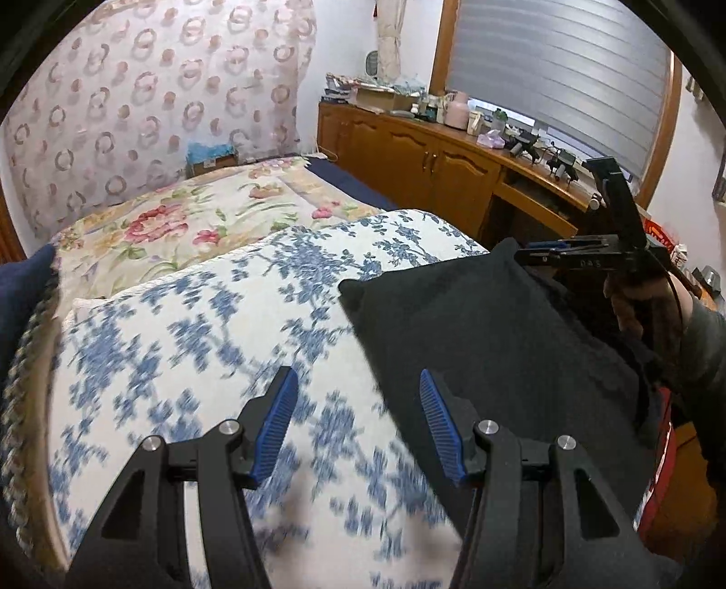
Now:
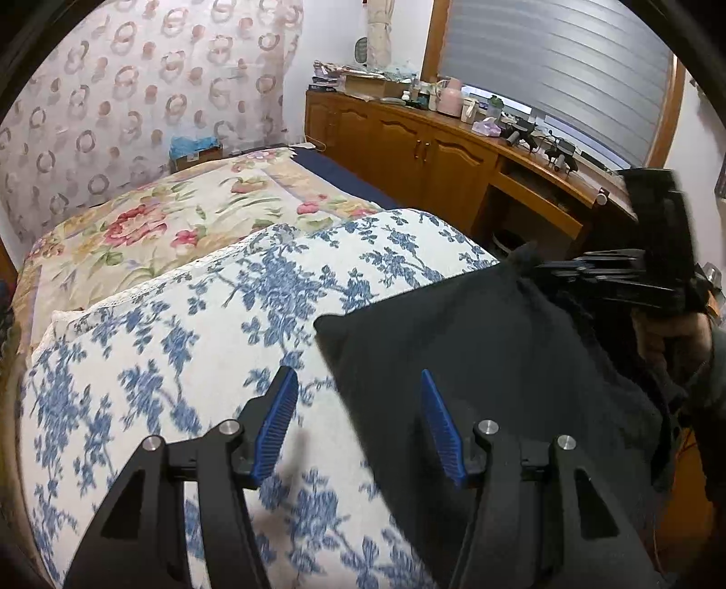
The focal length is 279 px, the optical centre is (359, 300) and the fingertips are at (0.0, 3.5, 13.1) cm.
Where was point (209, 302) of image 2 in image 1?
[250, 273]
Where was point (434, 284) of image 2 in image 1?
[433, 264]
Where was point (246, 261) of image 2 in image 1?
[280, 244]
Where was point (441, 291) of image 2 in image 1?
[438, 268]
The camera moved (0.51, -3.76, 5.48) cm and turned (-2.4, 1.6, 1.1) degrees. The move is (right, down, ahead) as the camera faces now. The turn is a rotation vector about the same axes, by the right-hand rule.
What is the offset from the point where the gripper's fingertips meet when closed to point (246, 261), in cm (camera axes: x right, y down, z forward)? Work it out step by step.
In image 1: (280, 244)
Lens distortion: small
With the camera's turn undone = (280, 244) rotated by (2.4, -1.6, -1.1) degrees = (270, 233)
Disparity in y = 233 - 261 = -28 px
Pixels from centre = 233 - 300 = -67 px
Depth = (focal length * move down - pixels from centre * move ahead) / disparity = (279 * (-3.76) - (-67) * 5.48) / (-28) = (-1049.04 - (-367.16)) / (-28) = -681.88 / (-28) = 24.4 cm
Right of the camera: about -10.6 cm
Down from the camera: about -3.6 cm
From the fingertips = (right, down, depth) - fingertips = (-10.6, -3.6, 24.4) - (0.0, 3.5, 13.1) = (-10.6, -7.1, 11.3) cm
Between the fingers? no
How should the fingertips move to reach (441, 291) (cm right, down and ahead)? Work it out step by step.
In image 1: (438, 268)
Lens distortion: small
With the camera's turn undone = (438, 268) rotated by (2.4, -1.6, -1.1) degrees = (429, 255)
Disparity in y = 255 - 291 = -36 px
Pixels from centre = 255 - 300 = -45 px
Depth = (focal length * move down - pixels from centre * move ahead) / disparity = (279 * (-3.76) - (-45) * 5.48) / (-36) = (-1049.04 - (-246.6)) / (-36) = -802.44 / (-36) = 22.3 cm
Right of the camera = (x - centre x) * depth / focal length = (441 - 359) * 22.3 / 279 = 6.6 cm
Down from the camera = (y - centre y) * depth / focal length = (291 - 300) * 22.3 / 279 = -0.7 cm
From the fingertips = (right, down, depth) - fingertips = (6.6, -0.7, 22.3) - (0.0, 3.5, 13.1) = (6.6, -4.2, 9.2) cm
Between the fingers? no
